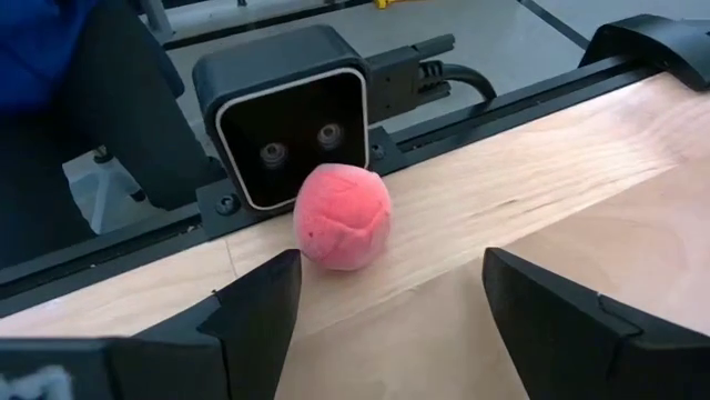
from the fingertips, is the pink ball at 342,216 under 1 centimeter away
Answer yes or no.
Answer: No.
